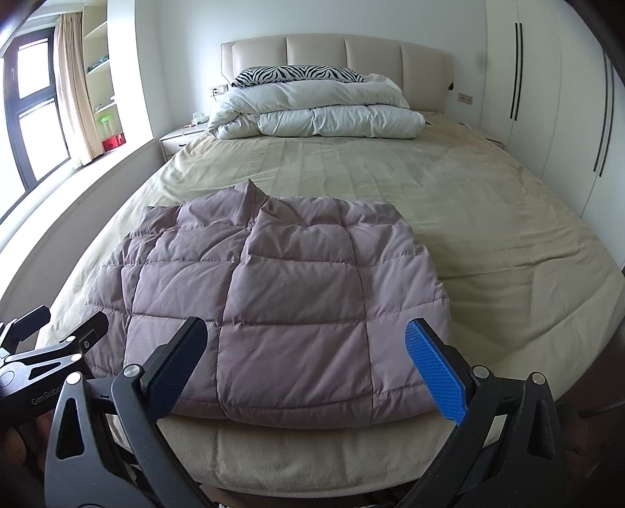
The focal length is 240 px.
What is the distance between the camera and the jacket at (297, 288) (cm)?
23.7cm.
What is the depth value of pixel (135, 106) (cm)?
123.5cm.
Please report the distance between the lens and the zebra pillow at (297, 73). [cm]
70.9cm.
